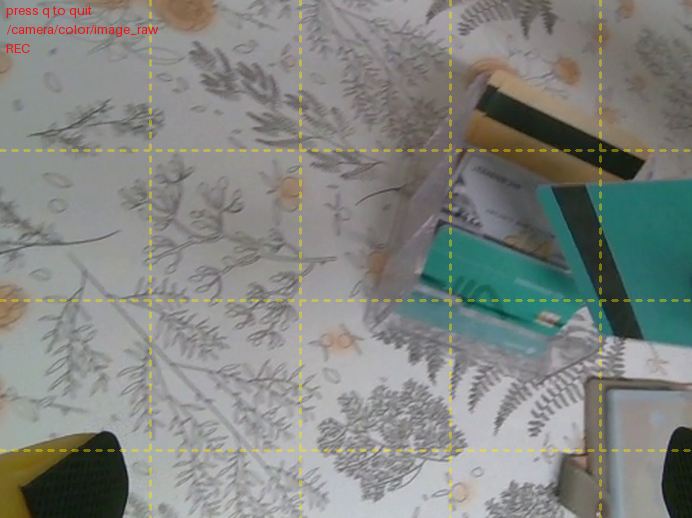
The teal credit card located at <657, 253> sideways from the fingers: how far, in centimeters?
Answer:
I'd say 9.2cm right.
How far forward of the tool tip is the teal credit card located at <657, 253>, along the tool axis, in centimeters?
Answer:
I'd say 10.2cm.
